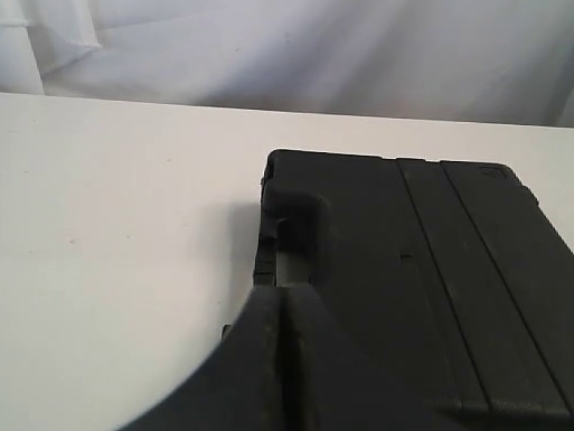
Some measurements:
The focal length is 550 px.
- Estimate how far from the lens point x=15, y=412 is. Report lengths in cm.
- The depth is 31.1 cm.
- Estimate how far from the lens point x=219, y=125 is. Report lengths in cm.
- The depth is 63.8 cm.
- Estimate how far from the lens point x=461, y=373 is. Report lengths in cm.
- The depth is 27.5 cm.
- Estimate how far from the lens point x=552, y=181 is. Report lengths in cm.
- The depth is 57.5 cm.
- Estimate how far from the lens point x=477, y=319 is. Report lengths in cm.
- The depth is 30.9 cm.
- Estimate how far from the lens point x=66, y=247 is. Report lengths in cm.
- The depth is 43.3 cm.
